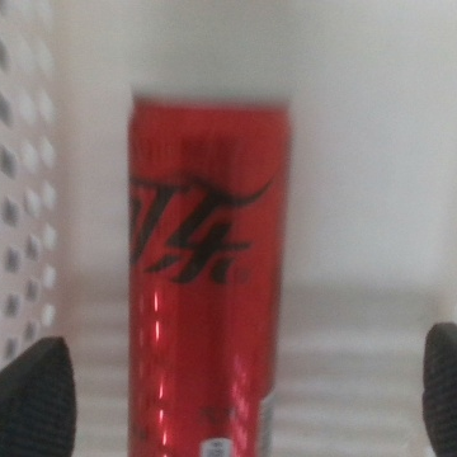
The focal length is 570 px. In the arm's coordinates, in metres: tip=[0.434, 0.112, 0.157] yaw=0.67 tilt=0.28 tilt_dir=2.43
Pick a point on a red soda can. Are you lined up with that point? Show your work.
Red soda can: at (207, 273)
Going straight down, the gripper lands at: (263, 301)
Gap right in the image ≈ -0.016 m
Gap up in the image ≈ 0.012 m
Image right, in the arm's axes = (cos(yaw), sin(yaw)) = (cos(0.67), sin(0.67)) = (0.784, 0.621)
Image up, in the arm's axes = (-sin(yaw), cos(yaw)) = (-0.621, 0.784)
Move = gap right · image right + gap up · image up = -0.016 · (0.784, 0.621) + 0.012 · (-0.621, 0.784) = (-0.020, -0.001) m
New position = tip + move = (0.434, 0.112) + (-0.020, -0.001) = (0.414, 0.111) m
Length of the move = √((-0.020)² + (-0.001)²) = 0.02002 m
Lined up (within 0.02 m)? 0.02002 ≥ 0.02, so no
